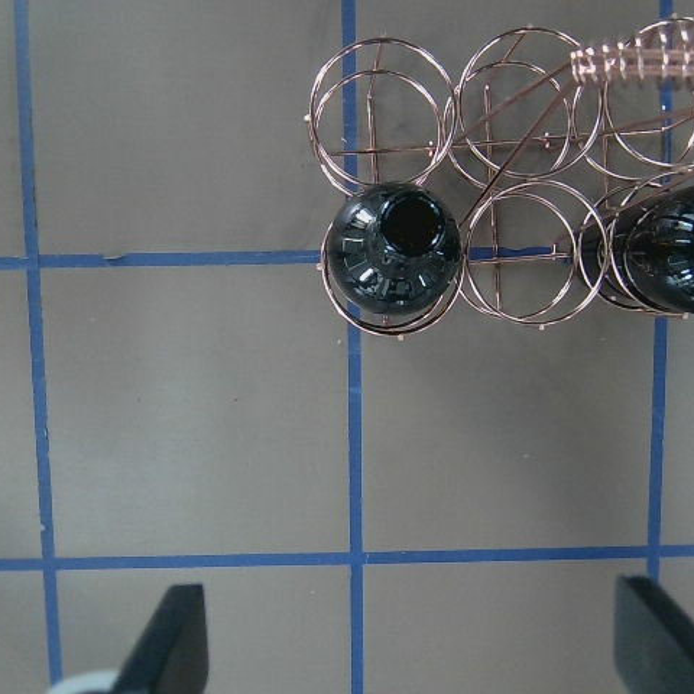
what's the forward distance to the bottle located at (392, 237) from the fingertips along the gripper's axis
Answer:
4.2 inches
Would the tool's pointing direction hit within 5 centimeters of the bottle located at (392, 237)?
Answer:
no
